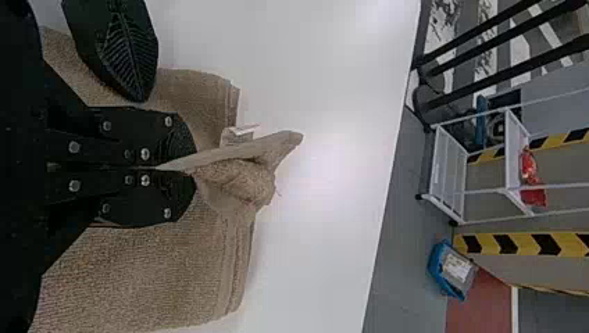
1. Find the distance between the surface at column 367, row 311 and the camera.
approximately 145 cm
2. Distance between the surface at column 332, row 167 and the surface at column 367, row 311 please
approximately 132 cm
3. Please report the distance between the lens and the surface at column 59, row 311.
approximately 20 cm
